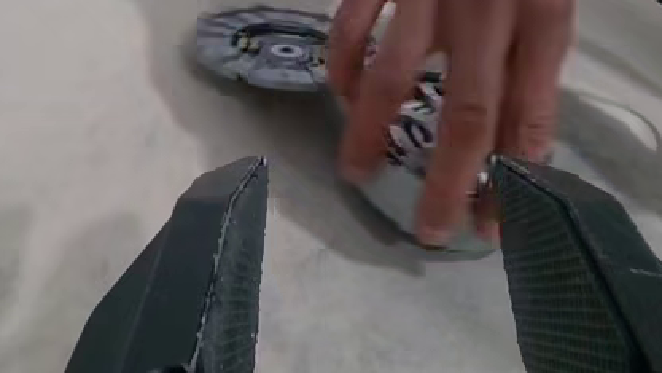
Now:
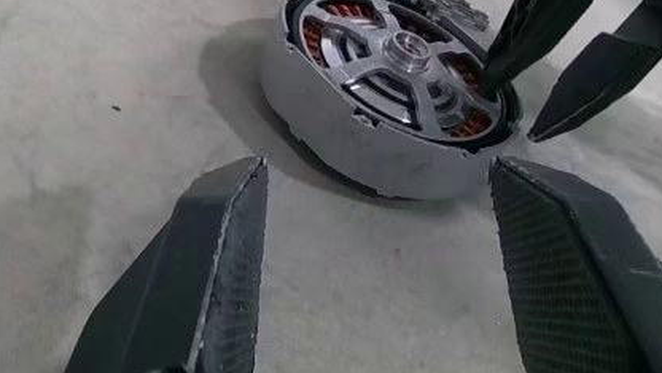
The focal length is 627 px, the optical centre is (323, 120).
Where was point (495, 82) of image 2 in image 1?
moved
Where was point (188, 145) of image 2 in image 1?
[281, 243]
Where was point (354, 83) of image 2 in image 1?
moved
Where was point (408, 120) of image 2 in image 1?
moved
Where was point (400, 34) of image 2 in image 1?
moved
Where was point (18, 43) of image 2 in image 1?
[121, 160]
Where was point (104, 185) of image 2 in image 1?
hidden
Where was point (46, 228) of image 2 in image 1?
hidden
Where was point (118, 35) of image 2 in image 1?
[205, 140]
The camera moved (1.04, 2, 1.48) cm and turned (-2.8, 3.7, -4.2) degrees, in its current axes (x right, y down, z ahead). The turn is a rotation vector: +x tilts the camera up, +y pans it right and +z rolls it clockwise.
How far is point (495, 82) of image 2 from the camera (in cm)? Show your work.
Match in image 1: it moved, so can't triangulate
Depth by eye ~ 23.3 cm
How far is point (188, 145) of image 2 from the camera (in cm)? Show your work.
Match in image 1: (281, 243)
Lens distortion: small
With the camera's turn undone = (281, 243) rotated by (2.8, -3.7, 4.2) degrees = (233, 207)
Parallax in y = 207 - 145 = 62 px
Pixels from centre = 207 - 120 = 87 px
Depth = (focal length * move down - pixels from centre * move ahead) / parallax = (627 * 2 - 87 * 1.48) / 62 = (1254 - 128.76) / 62 = 1125.24 / 62 = 18.1 cm
